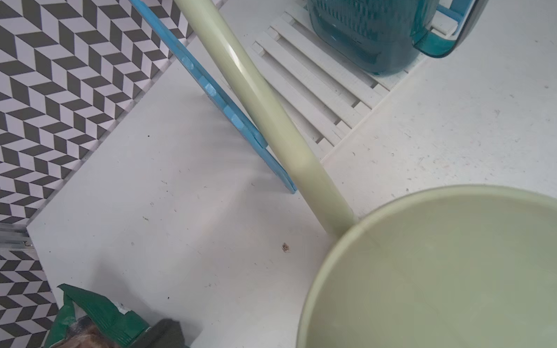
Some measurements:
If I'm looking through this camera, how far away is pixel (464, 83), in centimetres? 30 cm
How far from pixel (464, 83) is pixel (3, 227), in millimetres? 755 mm
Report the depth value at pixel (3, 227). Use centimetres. 41 cm
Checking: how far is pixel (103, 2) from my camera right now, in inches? 14 in
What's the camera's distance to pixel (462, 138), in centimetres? 28 cm
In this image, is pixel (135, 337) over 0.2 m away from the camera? Yes
